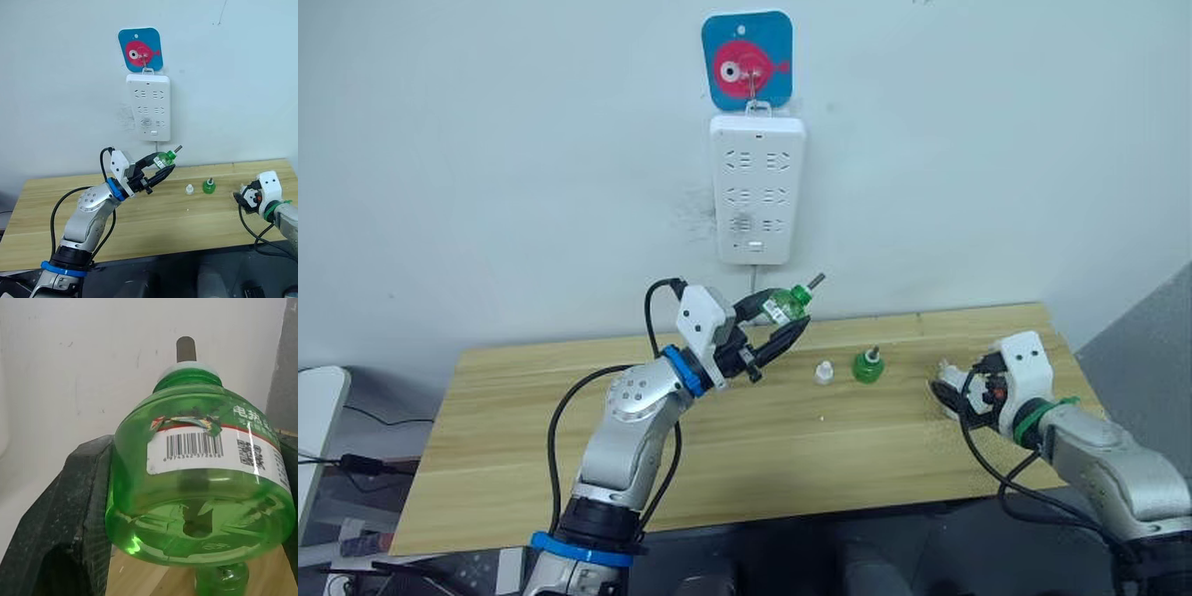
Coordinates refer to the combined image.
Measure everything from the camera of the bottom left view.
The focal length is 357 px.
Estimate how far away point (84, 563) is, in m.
0.06
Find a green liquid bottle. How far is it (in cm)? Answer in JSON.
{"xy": [203, 475], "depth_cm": 6.4}
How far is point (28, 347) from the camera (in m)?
0.20
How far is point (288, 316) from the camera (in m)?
0.70
